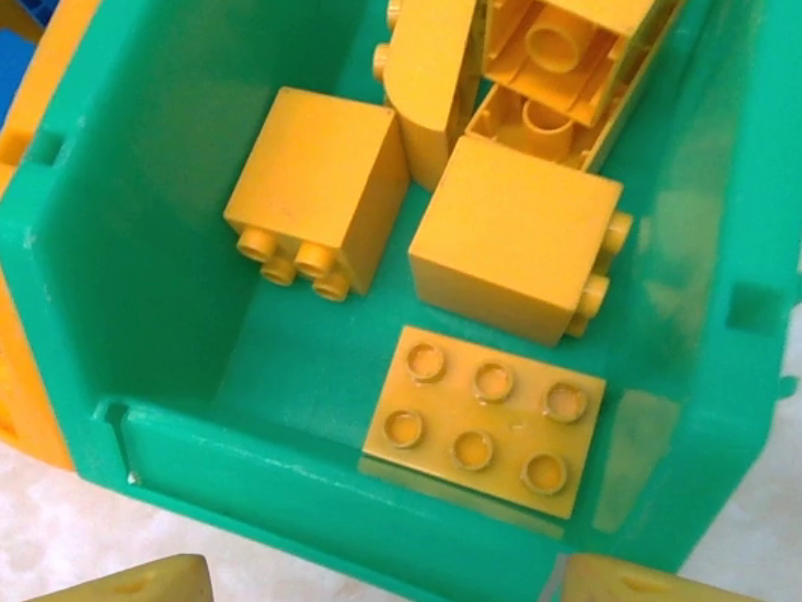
Of the yellow lego at column 320, row 189 and the green bin, which one is farther from the camera? -> the green bin
Quick check: the yellow lego at column 320, row 189 wider than 20 mm? -> yes
